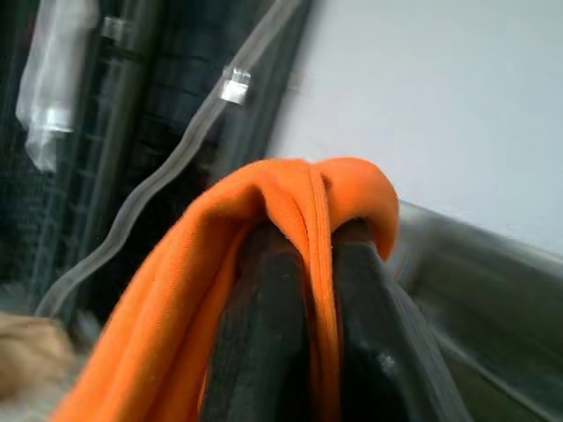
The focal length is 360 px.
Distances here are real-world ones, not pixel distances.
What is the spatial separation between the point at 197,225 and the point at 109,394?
3.7cm

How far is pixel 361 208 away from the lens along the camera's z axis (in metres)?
0.08

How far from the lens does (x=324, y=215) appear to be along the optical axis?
7.0 cm

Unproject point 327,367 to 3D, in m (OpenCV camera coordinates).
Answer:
(0.008, 0.027, 0.059)

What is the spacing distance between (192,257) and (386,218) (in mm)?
47

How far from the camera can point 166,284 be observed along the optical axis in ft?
0.24

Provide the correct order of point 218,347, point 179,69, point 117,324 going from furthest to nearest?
point 179,69
point 117,324
point 218,347

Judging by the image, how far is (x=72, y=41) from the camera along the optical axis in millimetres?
880

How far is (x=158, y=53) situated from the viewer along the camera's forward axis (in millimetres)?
921

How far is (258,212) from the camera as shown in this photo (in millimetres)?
83

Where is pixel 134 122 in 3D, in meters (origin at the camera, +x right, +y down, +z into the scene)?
(-0.411, -0.240, 1.011)

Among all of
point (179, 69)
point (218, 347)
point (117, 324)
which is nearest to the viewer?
point (218, 347)

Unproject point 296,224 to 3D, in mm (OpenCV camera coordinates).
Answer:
(4, 4, 71)

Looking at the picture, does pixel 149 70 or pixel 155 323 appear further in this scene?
pixel 149 70

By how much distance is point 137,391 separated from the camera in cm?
6.6

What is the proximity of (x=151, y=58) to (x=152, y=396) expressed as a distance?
1.01 metres

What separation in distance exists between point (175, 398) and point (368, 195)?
2.30 inches

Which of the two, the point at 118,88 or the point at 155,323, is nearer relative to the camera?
the point at 155,323

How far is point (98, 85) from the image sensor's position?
0.94 m

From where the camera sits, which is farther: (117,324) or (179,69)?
(179,69)

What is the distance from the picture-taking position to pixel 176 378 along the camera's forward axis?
71 mm

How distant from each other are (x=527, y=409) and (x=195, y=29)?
2.800 feet

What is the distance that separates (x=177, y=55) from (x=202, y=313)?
35.97 inches
